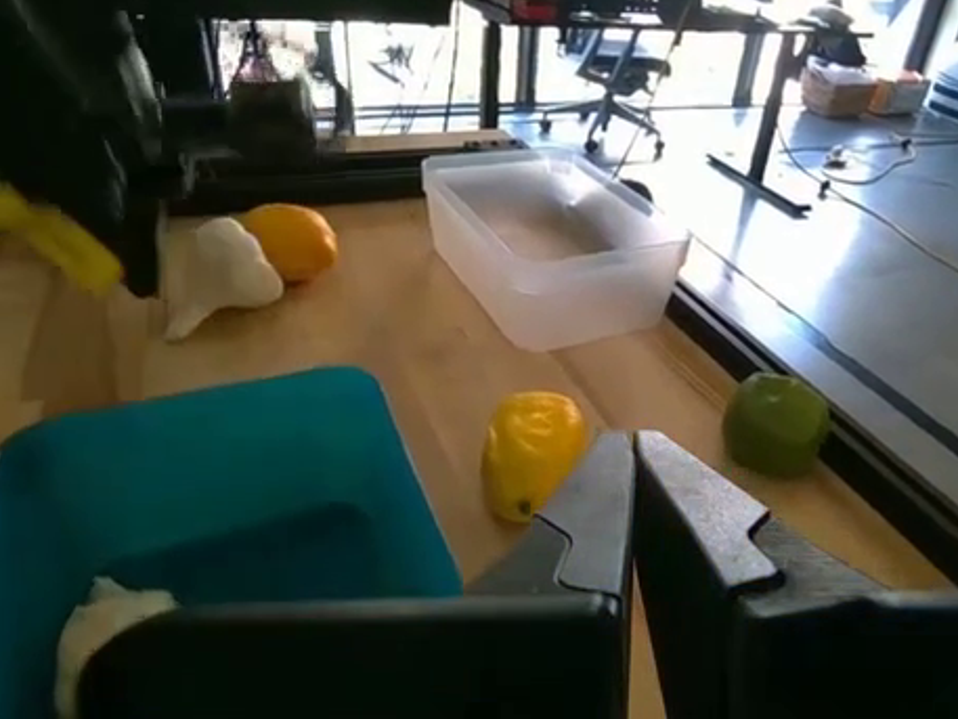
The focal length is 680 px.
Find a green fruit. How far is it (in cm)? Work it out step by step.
Pixel: (776, 418)
Edges: (728, 405), (820, 445)
Size in pixels = √((820 - 728)² + (445 - 405)²) = 100 px
Actual size ≈ 4.8 cm
Distance = focal length · actual size / size in pixels = 680 · 4.8 / 100 = 32.6 cm
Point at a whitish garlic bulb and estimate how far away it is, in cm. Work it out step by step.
Pixel: (225, 277)
Edges: (193, 234), (223, 307)
Size in pixels = √((223 - 193)² + (307 - 234)²) = 79 px
Actual size ≈ 4.6 cm
Distance = focal length · actual size / size in pixels = 680 · 4.6 / 79 = 39.6 cm
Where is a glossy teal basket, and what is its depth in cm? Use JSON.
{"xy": [225, 495], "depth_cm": 27.4}
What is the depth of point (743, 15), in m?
2.421
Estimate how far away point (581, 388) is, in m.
0.393
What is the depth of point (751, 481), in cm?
34.2
